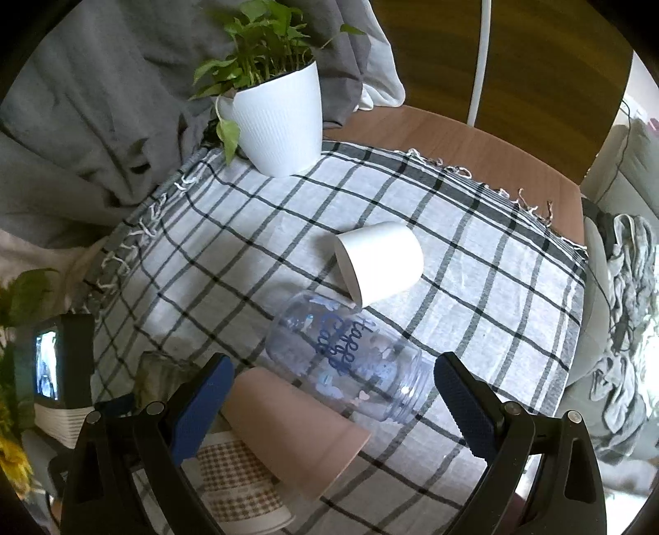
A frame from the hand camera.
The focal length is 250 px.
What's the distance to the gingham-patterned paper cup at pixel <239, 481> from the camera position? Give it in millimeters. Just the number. 140
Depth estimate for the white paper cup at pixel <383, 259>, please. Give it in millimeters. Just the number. 196
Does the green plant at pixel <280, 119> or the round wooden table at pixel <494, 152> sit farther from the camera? round wooden table
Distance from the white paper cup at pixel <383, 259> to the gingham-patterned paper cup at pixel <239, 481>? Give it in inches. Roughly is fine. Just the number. 8
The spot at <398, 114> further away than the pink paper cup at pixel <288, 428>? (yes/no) yes
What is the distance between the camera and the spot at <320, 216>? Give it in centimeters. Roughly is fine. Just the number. 30
